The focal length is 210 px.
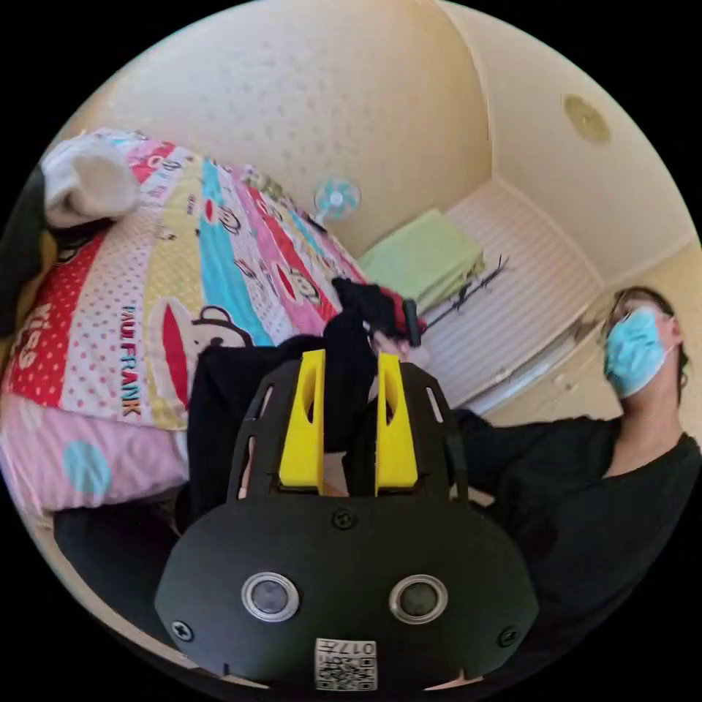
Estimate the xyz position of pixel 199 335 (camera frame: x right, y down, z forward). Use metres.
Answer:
(-0.285, -0.039, 0.308)

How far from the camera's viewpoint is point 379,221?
2.464m

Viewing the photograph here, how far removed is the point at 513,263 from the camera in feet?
7.807

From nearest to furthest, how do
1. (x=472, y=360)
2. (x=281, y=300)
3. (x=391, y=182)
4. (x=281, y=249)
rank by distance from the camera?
(x=281, y=300) < (x=281, y=249) < (x=391, y=182) < (x=472, y=360)

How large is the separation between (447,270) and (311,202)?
1.900 m

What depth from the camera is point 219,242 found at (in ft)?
1.716

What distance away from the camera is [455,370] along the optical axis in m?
2.881

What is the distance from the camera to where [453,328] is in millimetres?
2851

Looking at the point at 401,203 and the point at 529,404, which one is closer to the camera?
the point at 529,404

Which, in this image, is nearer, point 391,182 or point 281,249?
point 281,249

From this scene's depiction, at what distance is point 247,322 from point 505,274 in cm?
340.1

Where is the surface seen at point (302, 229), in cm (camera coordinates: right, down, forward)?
(-41.3, -97.7, 136.9)

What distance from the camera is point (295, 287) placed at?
725 millimetres

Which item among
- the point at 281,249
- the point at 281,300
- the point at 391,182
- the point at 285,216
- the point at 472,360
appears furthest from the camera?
the point at 472,360

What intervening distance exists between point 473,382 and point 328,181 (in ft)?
10.224

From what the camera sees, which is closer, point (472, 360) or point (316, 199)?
point (316, 199)

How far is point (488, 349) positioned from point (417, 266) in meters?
1.564

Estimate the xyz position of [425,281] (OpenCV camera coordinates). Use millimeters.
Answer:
(938, -1017, 2565)

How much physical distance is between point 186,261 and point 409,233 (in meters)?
3.035

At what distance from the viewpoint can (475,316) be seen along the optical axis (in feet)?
8.835

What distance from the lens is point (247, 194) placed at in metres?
1.016

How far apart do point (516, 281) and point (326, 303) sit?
3083 millimetres

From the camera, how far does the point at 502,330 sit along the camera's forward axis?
2.526 meters
